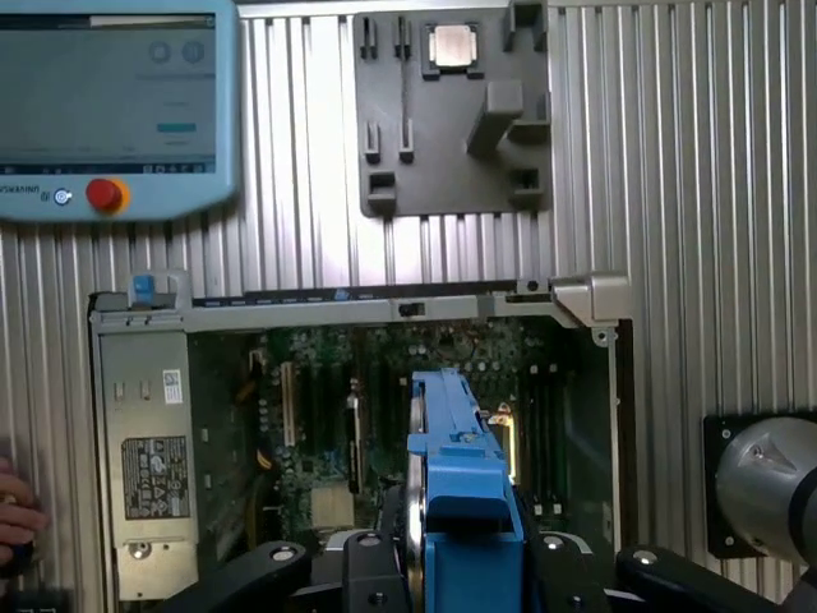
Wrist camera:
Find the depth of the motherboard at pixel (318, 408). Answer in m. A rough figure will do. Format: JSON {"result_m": 0.53}
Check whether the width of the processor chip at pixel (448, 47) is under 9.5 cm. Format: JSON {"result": true}
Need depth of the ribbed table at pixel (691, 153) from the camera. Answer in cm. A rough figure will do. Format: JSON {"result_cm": 55}
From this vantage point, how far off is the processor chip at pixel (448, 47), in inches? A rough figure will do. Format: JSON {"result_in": 21}
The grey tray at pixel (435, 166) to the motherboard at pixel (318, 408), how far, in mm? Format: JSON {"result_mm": 287}
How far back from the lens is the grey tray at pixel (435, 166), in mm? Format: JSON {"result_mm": 540}
